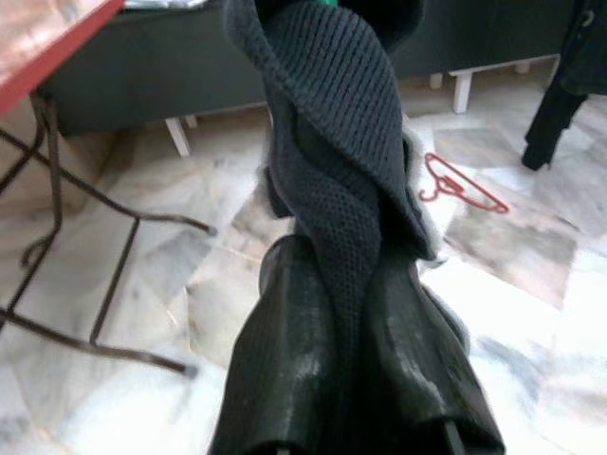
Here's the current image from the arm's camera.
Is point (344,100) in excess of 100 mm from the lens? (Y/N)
N

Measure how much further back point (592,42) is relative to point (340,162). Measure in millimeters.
745 mm

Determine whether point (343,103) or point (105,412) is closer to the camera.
point (343,103)

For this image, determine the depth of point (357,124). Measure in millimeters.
68 mm

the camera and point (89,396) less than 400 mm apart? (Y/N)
N

